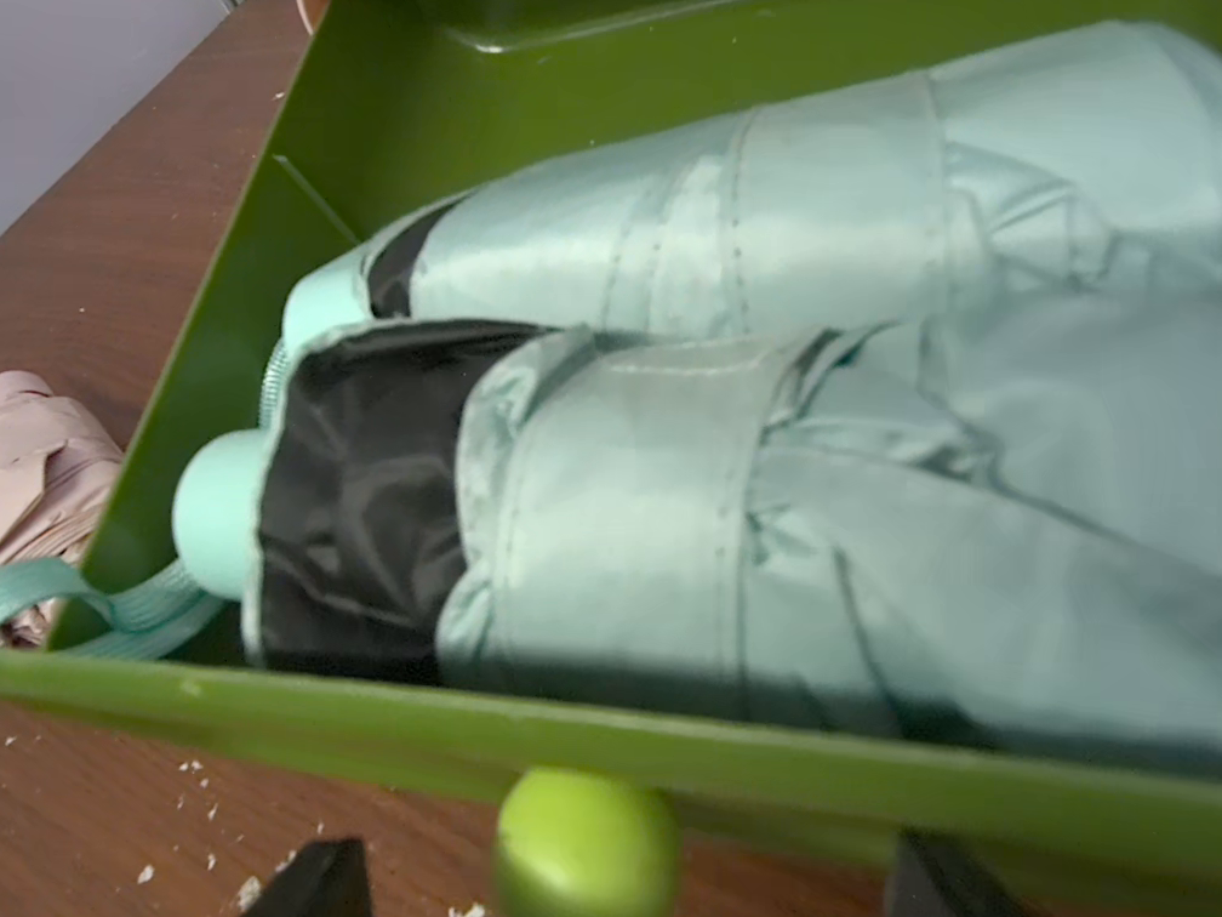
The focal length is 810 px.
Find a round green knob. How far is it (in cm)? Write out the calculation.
Position in the image: (586, 841)
Edges: (496, 858), (676, 885)
Span in pixels = √((676 − 496)² + (885 − 858)²) = 182 px
Physical span ≈ 2.2 cm
Depth = focal length × physical span / span in pixels = 810 × 2.2 / 182 = 9.8 cm
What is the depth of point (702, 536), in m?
0.101
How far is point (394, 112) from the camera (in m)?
0.201
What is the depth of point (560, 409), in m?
0.112
